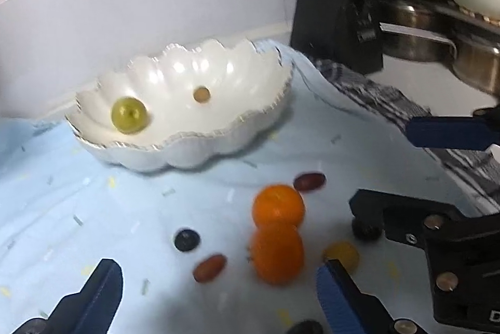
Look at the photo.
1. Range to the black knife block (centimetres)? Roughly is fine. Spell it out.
thirty-nine centimetres
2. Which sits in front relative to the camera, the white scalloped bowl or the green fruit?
the white scalloped bowl
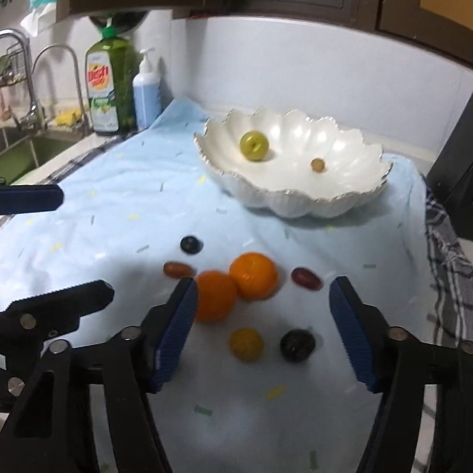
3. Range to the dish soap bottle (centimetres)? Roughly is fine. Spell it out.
forty-three centimetres
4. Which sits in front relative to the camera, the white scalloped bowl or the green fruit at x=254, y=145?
the white scalloped bowl
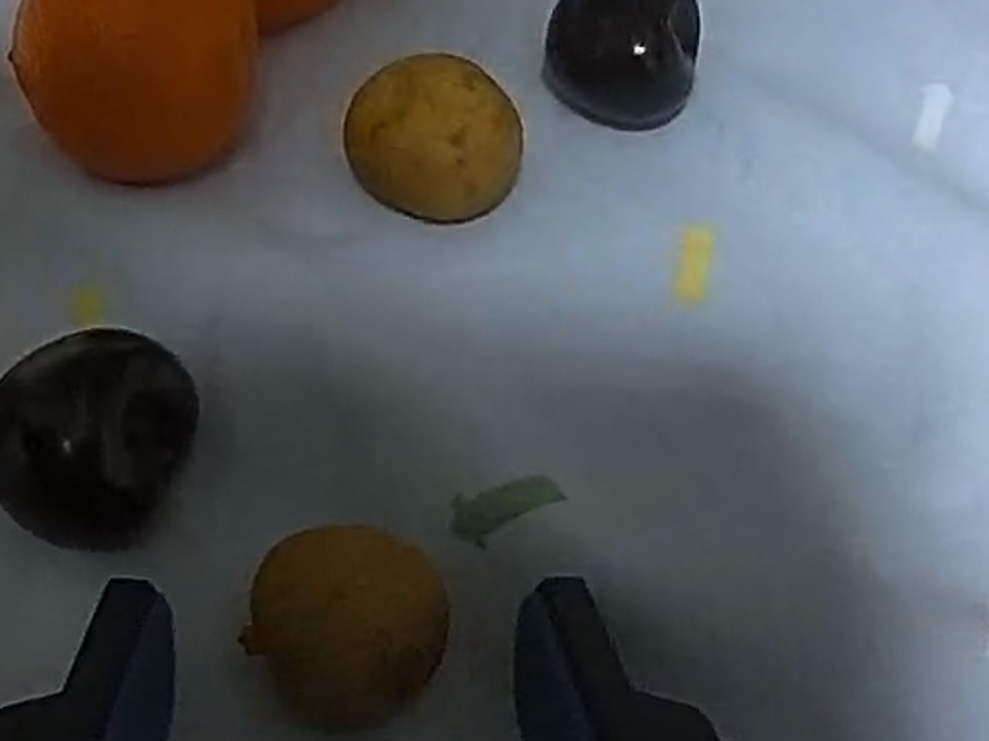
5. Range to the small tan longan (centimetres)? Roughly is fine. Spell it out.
twelve centimetres
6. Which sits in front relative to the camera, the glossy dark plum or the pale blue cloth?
the pale blue cloth
